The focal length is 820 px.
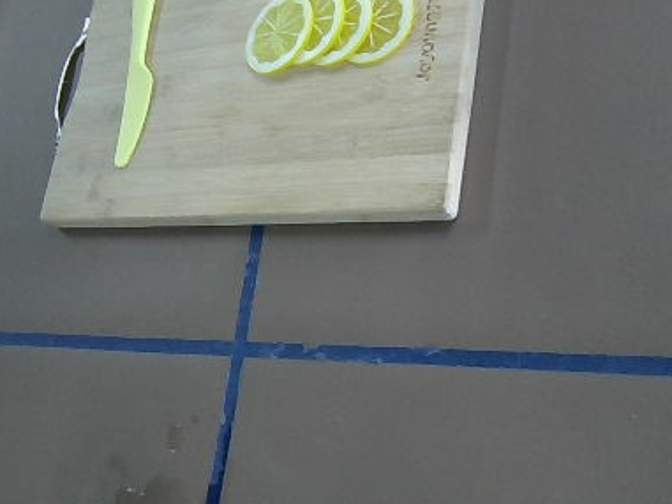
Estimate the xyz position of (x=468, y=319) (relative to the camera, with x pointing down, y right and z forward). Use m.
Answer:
(0.038, 0.075, 0.455)

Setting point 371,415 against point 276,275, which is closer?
point 371,415

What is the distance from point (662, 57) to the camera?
44.7 cm

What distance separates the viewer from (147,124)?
0.61 meters

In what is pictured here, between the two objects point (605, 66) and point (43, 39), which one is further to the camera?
point (43, 39)

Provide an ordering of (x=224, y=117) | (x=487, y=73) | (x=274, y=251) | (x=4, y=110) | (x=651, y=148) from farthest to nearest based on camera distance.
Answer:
1. (x=4, y=110)
2. (x=224, y=117)
3. (x=274, y=251)
4. (x=487, y=73)
5. (x=651, y=148)

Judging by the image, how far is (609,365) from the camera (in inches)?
16.07

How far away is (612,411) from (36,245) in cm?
45.4

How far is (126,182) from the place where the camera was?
1.970ft

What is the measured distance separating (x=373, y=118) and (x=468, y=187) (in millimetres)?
76

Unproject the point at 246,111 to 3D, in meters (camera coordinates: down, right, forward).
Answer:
(-0.094, -0.060, 0.565)

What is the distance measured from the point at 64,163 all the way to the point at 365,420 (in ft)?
1.06

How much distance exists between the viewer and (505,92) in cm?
49.0

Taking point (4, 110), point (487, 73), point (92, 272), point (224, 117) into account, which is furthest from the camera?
point (4, 110)

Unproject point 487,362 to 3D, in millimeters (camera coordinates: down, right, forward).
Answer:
(61, 83, 441)

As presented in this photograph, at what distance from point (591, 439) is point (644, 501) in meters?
0.04

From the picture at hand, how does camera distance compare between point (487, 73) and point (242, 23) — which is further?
point (242, 23)

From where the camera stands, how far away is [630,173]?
0.43 m

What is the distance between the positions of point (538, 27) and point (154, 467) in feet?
1.20

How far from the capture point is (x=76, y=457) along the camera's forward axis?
56.4 centimetres

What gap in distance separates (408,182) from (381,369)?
111 millimetres

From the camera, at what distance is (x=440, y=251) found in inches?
18.79

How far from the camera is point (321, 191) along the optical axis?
0.51m
